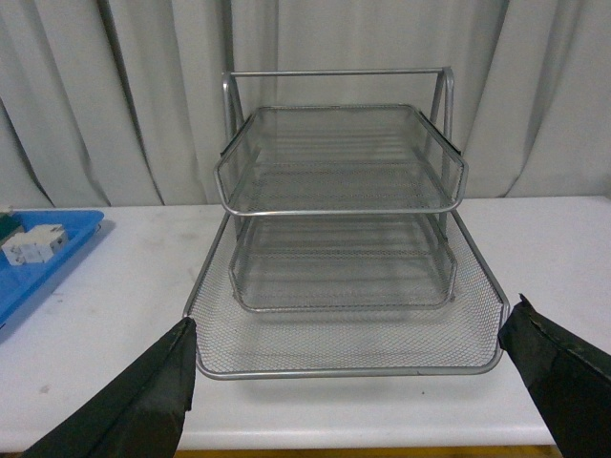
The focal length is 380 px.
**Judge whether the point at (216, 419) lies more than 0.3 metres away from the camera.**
yep

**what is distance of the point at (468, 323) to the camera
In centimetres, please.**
Around 32.7 centimetres.

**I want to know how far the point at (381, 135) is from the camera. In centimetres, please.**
It's roughly 64.8 centimetres from the lens.

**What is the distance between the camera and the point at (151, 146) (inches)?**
It's 26.0 inches away.

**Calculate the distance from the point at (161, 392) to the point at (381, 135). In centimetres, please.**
Just about 62.4 centimetres.

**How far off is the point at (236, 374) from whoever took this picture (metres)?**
I'd say 0.293 metres.

